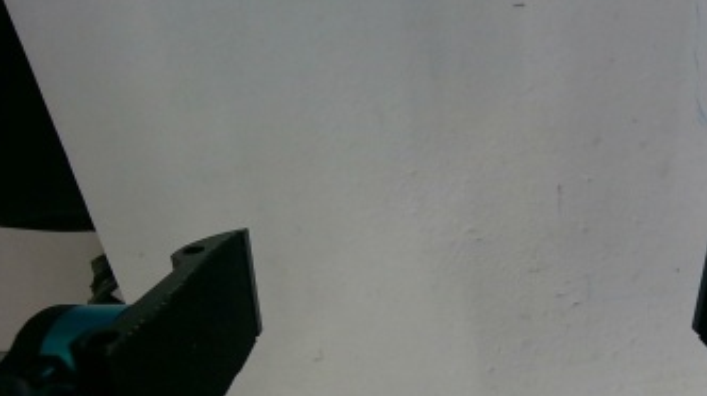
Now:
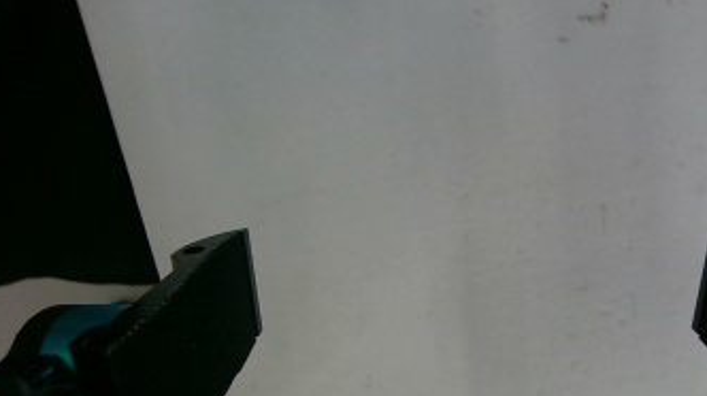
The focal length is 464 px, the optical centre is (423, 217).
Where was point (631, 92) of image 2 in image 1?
[592, 65]
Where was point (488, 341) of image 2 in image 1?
[439, 320]
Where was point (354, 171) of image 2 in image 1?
[297, 145]
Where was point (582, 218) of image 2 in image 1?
[537, 198]
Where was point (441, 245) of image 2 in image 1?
[390, 223]
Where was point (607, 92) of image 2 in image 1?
[567, 65]
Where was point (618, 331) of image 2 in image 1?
[572, 312]
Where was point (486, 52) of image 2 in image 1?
[435, 18]
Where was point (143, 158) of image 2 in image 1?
[78, 127]
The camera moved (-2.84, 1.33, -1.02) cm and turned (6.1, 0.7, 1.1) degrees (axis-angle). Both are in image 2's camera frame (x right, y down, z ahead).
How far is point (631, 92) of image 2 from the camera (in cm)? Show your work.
Same point in image 1: (592, 65)
Lens distortion: small
With the camera's turn undone = (592, 65) rotated by (-6.1, -0.7, -1.1) degrees = (578, 116)
Parallax in x = 578 - 631 = -53 px
Pixels from centre = 578 - 423 = 155 px
Depth = (focal length · move right - pixels from centre · move ahead) / parallax = (464 · (-2.84) - 155 · (-1.02)) / (-53) = (-1317.76 - (-158.1)) / (-53) = -1159.66 / (-53) = 21.9 cm
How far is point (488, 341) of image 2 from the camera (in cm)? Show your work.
Same point in image 1: (439, 320)
Lens distortion: small
With the camera's turn undone = (439, 320) rotated by (-6.1, -0.7, -1.1) degrees = (436, 373)
Parallax in x = 436 - 488 = -52 px
Pixels from centre = 436 - 423 = 13 px
Depth = (focal length · move right - pixels from centre · move ahead) / parallax = (464 · (-2.84) - 13 · (-1.02)) / (-52) = (-1317.76 - (-13.26)) / (-52) = -1304.5 / (-52) = 25.1 cm
